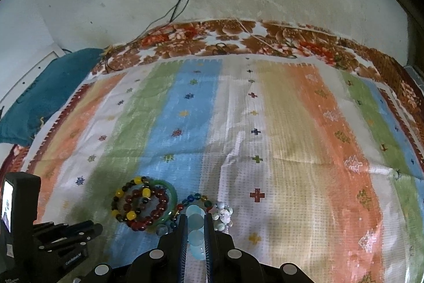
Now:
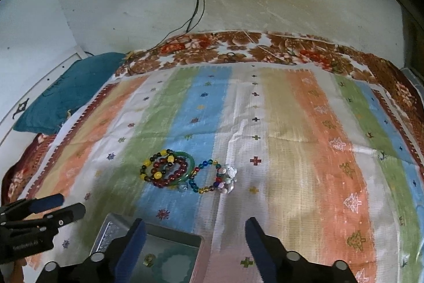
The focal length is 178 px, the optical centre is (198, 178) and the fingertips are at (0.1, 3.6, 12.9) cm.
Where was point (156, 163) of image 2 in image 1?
[129, 197]
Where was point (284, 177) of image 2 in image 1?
[293, 219]
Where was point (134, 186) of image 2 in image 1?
[105, 225]
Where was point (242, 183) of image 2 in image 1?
[239, 228]
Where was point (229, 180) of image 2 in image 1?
[222, 226]
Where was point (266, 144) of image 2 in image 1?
[270, 169]
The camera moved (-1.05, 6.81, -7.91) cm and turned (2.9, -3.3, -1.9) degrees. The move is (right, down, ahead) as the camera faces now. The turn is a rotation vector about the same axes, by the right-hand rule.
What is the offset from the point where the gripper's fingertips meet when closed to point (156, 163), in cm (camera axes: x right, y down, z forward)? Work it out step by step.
Same point in image 1: (129, 197)
Lens distortion: small
Without the rotation = (129, 197) rotated by (-2.9, 3.3, 1.9) degrees = (139, 204)
Shift in y = 204 - 163 = 41 px
Pixels from centre = 204 - 178 = 26 px
Depth = (focal length * move down - pixels from centre * move ahead) / shift = (178 * 6.81 - 26 * (-7.91)) / 41 = (1212.18 - (-205.66)) / 41 = 1417.84 / 41 = 34.6 cm
Right of the camera ≈ -8.3 cm
Down from the camera ≈ -3.0 cm
Offset = (right, down, depth) - fingertips = (-8.3, -3.0, 34.6) - (0.1, 3.6, 12.9) = (-8.4, -6.6, 21.7) cm
Between the fingers? no
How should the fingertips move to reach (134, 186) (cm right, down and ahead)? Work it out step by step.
Same point in image 1: (105, 225)
Lens distortion: too large to triangulate
Depth ≈ 33.1 cm
Right of the camera ≈ -12.5 cm
Down from the camera ≈ 1.6 cm
Offset = (right, down, depth) - fingertips = (-12.5, 1.6, 33.1) - (0.1, 3.6, 12.9) = (-12.6, -2.0, 20.2) cm
Between the fingers? no
